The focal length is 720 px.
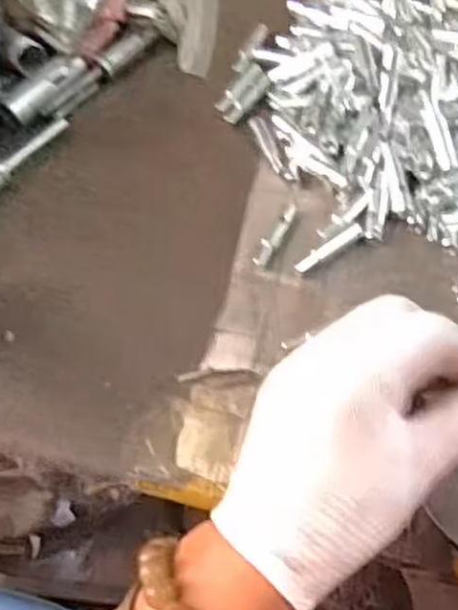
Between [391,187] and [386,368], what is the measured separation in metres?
0.231

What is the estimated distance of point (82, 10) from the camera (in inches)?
23.03

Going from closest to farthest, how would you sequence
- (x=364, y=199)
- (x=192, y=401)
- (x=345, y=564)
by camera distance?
(x=345, y=564), (x=192, y=401), (x=364, y=199)

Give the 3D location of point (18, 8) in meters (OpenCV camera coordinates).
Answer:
(-0.148, -0.213, 0.587)

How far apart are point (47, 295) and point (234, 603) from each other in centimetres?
27.9

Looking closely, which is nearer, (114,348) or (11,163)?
(114,348)

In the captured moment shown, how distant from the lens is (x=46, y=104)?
574 mm

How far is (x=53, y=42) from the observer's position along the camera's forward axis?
1.922 feet

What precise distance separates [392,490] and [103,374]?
227 mm

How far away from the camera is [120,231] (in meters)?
0.511

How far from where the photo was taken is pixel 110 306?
474 millimetres

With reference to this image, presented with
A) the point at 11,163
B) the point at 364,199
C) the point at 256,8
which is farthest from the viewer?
the point at 256,8

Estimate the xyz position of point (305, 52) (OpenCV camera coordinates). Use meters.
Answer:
(0.060, -0.185, 0.558)

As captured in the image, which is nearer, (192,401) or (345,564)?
(345,564)

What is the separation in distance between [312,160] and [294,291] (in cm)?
9.9

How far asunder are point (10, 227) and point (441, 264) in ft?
0.951

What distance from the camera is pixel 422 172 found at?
45.3 centimetres

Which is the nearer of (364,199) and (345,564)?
(345,564)

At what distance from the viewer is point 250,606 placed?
0.260 metres

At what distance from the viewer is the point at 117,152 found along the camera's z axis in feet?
1.810

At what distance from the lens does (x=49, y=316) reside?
1.565ft

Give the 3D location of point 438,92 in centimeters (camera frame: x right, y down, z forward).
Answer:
(14.2, -14.1, 48.8)

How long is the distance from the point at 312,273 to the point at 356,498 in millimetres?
218
